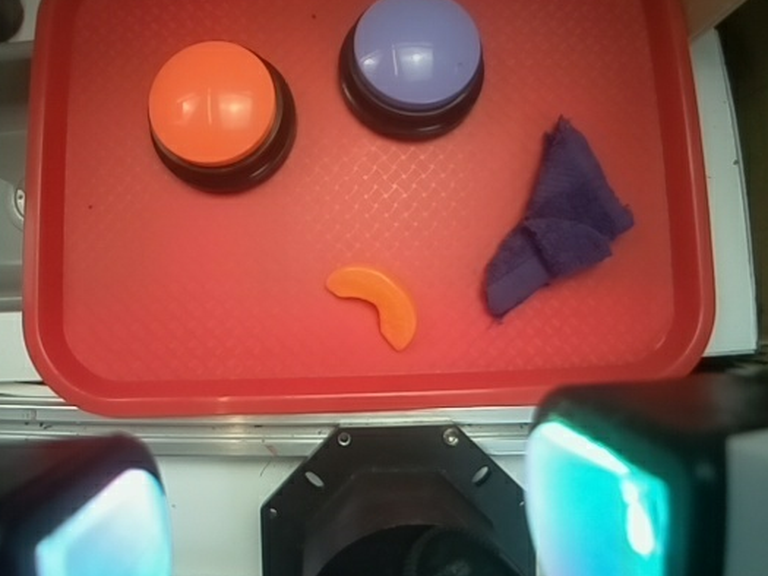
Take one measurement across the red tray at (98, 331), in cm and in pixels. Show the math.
Real size ≈ 40.6 cm
Edges: (28, 175), (702, 175)
Size in the image = 702 - 28 = 674 px
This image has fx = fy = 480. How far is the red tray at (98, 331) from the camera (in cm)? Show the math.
Distance from the camera = focal length × real size / size in the image = 480 × 40.6 / 674 = 28.9 cm
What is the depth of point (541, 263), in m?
0.278
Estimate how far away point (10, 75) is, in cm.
29.3
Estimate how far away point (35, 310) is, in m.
0.270
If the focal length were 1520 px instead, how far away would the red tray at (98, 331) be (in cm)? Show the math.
Distance from the camera = focal length × real size / size in the image = 1520 × 40.6 / 674 = 91.6 cm
